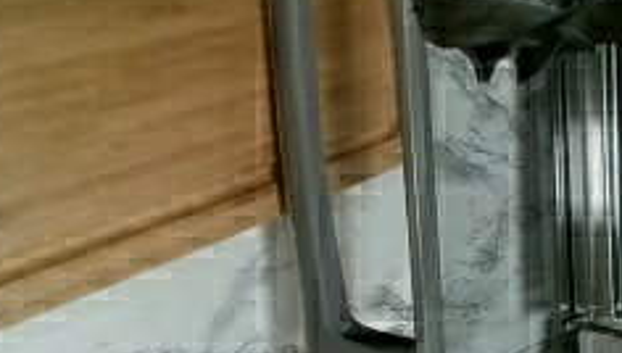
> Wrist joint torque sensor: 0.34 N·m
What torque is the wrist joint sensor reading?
0.34 N·m
> Kindly provide the distance between the spot at pixel [507, 159] and the spot at pixel [138, 283]. Report lengths in meters. Roughly is fine.
around 0.23 m
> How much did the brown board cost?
Can't tell from the photo
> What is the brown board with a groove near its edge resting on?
A white surface with dark veins
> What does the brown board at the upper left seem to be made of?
Wood
> How far is the spot seen at [301, 164] from me, looking through this camera? Report lengths in meters. Roughly is fine.
around 0.34 m
> Please report the distance between the lens and the spot at pixel [38, 48]. Report lengths in meters. Roughly is fine.
around 0.29 m
> Next: depth of the spot at pixel [525, 343] minus depth of the spot at pixel [241, 169]. Report lengths in meters. Roughly is fine.
around 0.13 m
